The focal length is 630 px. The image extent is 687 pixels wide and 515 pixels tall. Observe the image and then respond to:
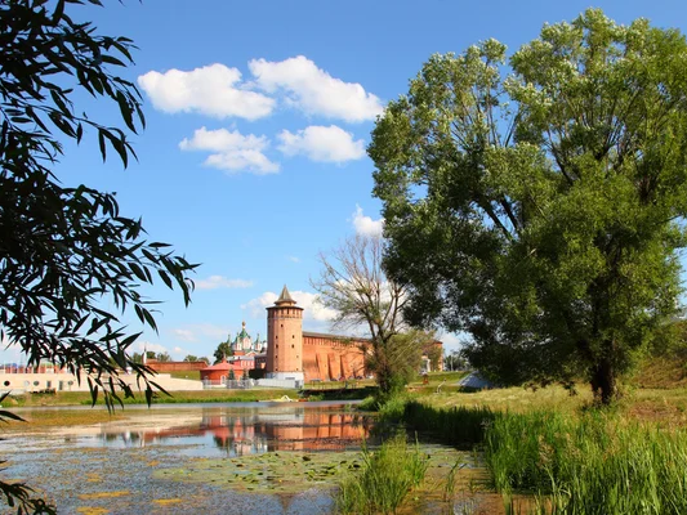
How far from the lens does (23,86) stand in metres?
3.08

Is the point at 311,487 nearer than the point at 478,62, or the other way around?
the point at 311,487

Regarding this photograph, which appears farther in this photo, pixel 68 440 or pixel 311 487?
pixel 68 440

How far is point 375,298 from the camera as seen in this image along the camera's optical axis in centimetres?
4145

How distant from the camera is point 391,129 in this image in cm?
1920

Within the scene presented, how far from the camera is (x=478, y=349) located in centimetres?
1791

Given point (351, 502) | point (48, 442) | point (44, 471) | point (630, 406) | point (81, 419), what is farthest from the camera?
point (81, 419)

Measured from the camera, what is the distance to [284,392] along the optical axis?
6745cm

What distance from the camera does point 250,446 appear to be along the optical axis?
18235 mm

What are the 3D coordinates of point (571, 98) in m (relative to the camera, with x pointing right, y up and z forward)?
(6.16, 4.29, 17.01)

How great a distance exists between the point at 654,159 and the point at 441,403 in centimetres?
1464

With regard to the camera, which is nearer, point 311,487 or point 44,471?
point 311,487

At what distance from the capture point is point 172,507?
953 cm

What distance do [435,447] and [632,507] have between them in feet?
34.3

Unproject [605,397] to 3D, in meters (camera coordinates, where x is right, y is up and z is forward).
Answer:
(6.95, -3.72, 16.73)

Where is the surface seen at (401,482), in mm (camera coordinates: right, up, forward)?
(852, -3298, 9272)

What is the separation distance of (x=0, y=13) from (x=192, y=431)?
23.1m

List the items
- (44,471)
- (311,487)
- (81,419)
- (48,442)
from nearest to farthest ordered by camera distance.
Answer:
1. (311,487)
2. (44,471)
3. (48,442)
4. (81,419)

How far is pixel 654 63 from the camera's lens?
15.3m

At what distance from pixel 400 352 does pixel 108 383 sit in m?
38.1

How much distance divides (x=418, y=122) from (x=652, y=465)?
1378cm

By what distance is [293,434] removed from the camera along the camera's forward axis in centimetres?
2227

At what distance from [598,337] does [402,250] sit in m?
5.75
